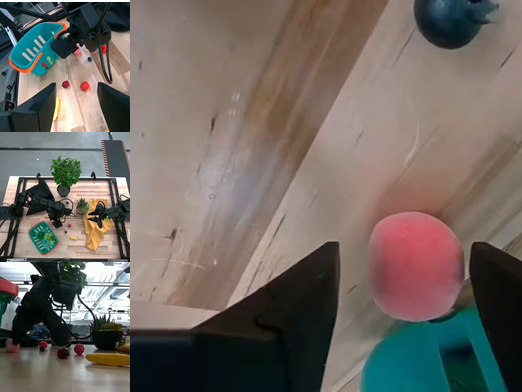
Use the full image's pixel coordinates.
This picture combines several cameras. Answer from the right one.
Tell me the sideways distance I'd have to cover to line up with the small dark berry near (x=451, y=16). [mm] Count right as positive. 4
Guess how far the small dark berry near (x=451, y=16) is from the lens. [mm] 66
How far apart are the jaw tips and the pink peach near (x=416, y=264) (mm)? 11
